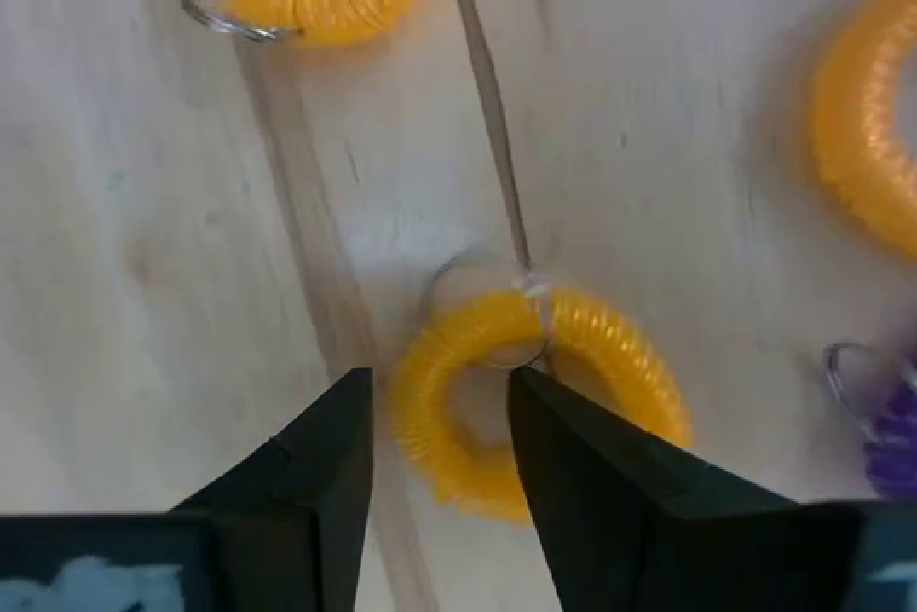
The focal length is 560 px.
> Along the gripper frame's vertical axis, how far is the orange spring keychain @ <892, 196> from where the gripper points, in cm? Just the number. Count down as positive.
-4.0
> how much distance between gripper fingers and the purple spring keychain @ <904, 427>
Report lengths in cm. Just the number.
7.8
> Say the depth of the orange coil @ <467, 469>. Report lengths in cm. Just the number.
10.8
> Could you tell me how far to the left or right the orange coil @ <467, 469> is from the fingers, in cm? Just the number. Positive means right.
+0.3
